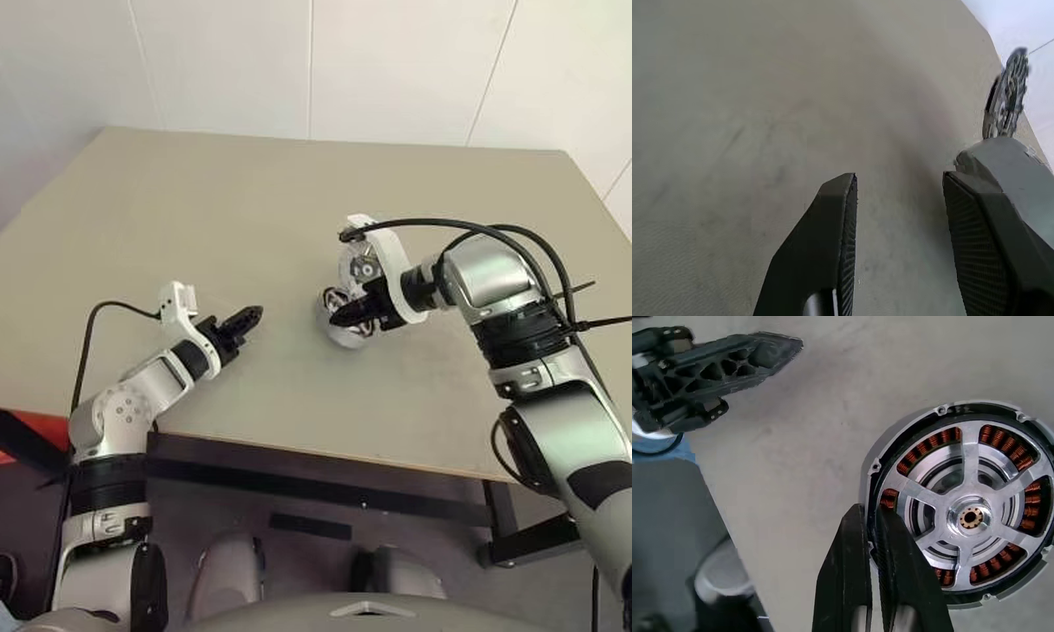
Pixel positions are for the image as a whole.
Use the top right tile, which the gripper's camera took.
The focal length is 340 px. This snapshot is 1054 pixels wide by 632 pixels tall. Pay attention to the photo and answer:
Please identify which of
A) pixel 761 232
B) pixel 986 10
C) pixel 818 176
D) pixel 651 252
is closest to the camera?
pixel 651 252

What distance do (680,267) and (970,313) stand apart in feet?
0.266

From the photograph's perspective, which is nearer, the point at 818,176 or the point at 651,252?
the point at 651,252

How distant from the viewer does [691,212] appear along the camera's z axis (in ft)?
0.366

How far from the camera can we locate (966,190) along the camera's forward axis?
0.083 meters

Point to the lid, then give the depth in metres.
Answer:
[1006,101], 0.227 metres

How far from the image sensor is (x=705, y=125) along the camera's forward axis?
0.130 metres

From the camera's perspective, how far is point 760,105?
156 mm

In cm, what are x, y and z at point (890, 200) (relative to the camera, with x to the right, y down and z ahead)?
(2.7, 2.4, 19.1)

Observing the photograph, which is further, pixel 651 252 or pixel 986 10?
pixel 986 10

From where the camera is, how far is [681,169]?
4.57 inches

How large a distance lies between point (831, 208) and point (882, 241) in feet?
0.299

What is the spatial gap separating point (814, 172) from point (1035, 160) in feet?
0.463

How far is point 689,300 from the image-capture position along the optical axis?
10.0 centimetres

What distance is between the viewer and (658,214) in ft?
0.344

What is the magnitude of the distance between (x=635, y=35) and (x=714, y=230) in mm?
77

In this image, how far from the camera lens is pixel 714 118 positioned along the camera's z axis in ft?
0.443

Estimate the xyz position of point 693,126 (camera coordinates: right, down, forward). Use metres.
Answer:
(-0.054, -0.011, 0.127)
